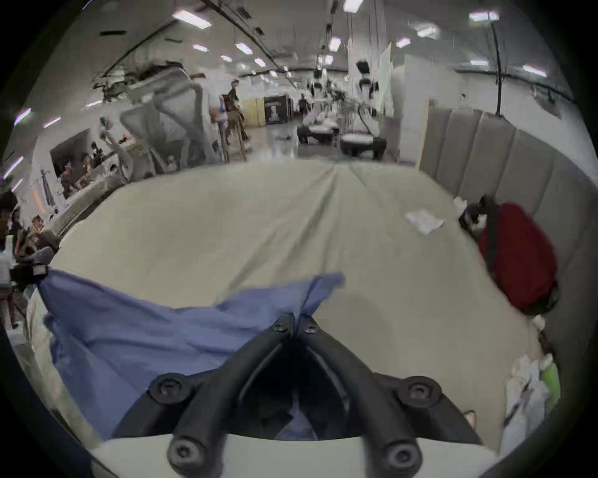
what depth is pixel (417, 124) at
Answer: 189.6 cm
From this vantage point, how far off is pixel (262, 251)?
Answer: 33.7 cm
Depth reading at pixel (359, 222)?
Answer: 39.6 cm
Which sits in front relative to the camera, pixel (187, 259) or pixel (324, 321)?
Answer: pixel (324, 321)
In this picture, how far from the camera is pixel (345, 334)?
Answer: 21.3 cm
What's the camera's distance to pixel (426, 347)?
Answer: 17.9 cm
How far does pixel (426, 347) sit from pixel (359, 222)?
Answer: 29.4 cm
